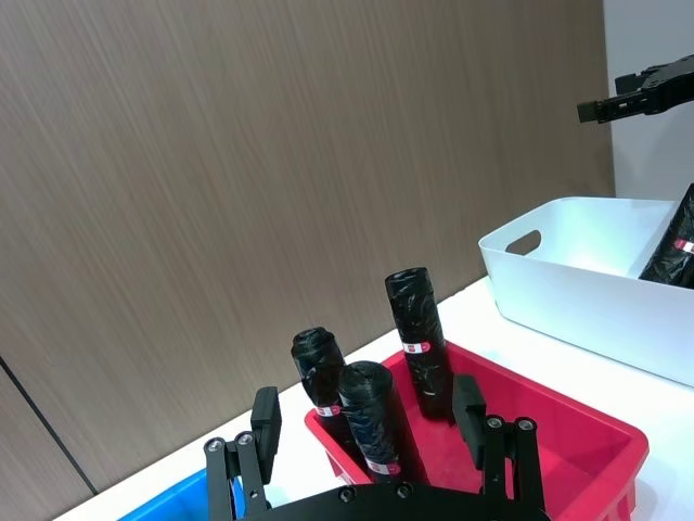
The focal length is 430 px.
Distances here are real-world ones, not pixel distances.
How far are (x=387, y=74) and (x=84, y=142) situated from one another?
1.265 feet

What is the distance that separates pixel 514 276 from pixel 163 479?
1.595ft

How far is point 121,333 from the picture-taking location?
1.609 feet

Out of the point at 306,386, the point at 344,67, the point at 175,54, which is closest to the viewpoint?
the point at 306,386

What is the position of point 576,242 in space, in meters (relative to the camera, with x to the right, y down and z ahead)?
(0.346, -0.017, 0.646)

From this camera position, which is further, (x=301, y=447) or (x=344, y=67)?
(x=344, y=67)

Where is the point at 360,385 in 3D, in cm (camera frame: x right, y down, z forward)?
(0.8, 8.9, 28.8)

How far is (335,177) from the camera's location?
58.1cm

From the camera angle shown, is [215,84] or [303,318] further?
[303,318]

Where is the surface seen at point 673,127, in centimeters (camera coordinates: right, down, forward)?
(54.4, -21.2, 70.8)

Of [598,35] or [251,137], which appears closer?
[251,137]

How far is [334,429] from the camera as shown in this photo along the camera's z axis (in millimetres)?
388

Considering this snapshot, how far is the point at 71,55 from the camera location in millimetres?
434

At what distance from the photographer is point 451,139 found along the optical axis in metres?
0.653

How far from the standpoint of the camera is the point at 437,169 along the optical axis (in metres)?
0.651

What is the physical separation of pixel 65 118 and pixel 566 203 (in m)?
0.648

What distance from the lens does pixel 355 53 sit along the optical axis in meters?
0.565

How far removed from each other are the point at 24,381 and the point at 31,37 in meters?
0.354

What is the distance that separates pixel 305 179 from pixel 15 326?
36.0 centimetres

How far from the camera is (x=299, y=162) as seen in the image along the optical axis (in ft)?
1.822

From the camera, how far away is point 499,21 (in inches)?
25.81

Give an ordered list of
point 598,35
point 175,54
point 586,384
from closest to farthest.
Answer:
point 586,384 → point 175,54 → point 598,35

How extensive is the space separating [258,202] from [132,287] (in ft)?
0.581
